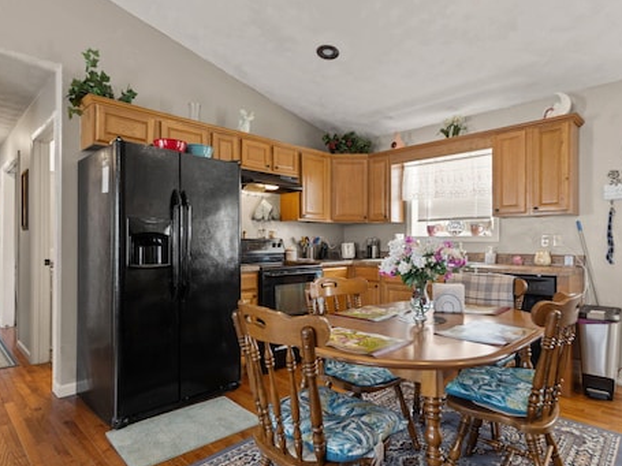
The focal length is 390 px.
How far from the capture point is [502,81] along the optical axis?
353 cm

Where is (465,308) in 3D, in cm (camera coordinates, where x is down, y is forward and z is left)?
(46, 235, -93)

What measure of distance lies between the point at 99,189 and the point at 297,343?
2190 mm

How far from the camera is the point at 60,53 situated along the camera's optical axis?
3082 mm

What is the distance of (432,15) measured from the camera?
9.45ft

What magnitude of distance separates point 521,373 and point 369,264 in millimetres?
2641

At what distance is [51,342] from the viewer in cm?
391

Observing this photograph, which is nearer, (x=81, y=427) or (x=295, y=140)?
(x=81, y=427)

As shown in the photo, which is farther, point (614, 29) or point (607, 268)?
point (607, 268)

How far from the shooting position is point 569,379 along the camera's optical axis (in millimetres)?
2980

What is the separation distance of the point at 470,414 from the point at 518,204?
2.54 metres

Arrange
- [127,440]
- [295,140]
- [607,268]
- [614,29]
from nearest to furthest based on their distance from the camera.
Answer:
[127,440], [614,29], [607,268], [295,140]

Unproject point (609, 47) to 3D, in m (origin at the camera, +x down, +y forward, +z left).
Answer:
(-1.37, 2.93, -2.21)

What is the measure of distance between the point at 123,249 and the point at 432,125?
11.8 feet

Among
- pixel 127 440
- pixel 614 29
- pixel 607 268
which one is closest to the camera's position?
pixel 127 440

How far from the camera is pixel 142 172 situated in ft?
8.54

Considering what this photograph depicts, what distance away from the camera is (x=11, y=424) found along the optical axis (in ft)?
8.29

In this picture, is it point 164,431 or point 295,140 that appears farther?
point 295,140

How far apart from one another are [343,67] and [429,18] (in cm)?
97

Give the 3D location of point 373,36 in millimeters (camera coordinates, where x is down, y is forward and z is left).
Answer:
(-1589, 3220, -511)

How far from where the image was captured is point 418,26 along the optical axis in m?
3.03

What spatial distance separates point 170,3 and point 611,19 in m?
3.24

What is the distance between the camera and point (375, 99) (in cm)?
417
